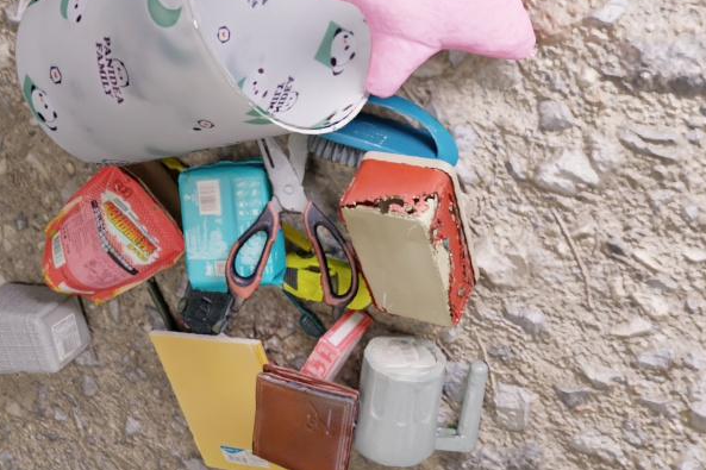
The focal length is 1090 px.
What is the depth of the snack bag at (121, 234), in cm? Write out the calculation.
Opposite edges: (55, 291), (152, 194)
True size across the line of sight ≈ 14.6 cm
Size in the image = sqrt((152 - 55)^2 + (291 - 194)^2) = 137 px
Distance from the camera = focal length * true size / size in the image = 1090 * 14.6 / 137 = 116.2 cm
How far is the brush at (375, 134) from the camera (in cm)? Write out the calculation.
Opposite edges: (309, 143), (455, 141)
True size across the line of sight ≈ 12.8 cm
Size in the image = sqrt((455 - 309)^2 + (143 - 141)^2) = 146 px
Distance from the camera = focal length * true size / size in the image = 1090 * 12.8 / 146 = 95.6 cm
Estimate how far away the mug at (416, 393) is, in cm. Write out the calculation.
Opposite edges: (358, 401), (483, 401)
True size across the line of sight ≈ 12.1 cm
Size in the image = 483 - 358 = 125 px
Distance from the camera = focal length * true size / size in the image = 1090 * 12.1 / 125 = 105.5 cm
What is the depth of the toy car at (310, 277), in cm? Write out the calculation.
Opposite edges: (283, 282), (372, 298)
True size across the line of sight ≈ 9.0 cm
Size in the image = sqrt((372 - 283)^2 + (298 - 282)^2) = 90 px
Distance from the camera = focal length * true size / size in the image = 1090 * 9.0 / 90 = 109.0 cm
